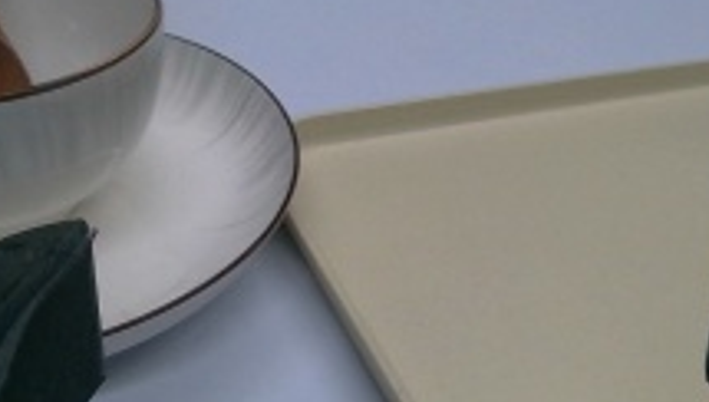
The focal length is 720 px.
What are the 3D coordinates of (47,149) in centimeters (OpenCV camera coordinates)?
(-8.6, -1.4, 20.0)

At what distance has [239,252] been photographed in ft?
0.696

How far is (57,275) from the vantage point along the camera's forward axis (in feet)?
0.255

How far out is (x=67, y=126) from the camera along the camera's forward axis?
200 millimetres

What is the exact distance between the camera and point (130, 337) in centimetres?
18.4

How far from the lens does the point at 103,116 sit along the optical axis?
0.687ft

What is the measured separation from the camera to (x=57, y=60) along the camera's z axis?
266mm

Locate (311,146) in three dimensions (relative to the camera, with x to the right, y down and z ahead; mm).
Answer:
(-19, -24, 319)

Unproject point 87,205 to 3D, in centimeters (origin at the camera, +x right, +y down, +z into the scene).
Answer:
(-9.8, 0.2, 25.9)

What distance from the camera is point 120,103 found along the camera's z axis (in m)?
0.213

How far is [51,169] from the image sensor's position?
20.5 centimetres

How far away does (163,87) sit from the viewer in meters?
0.284
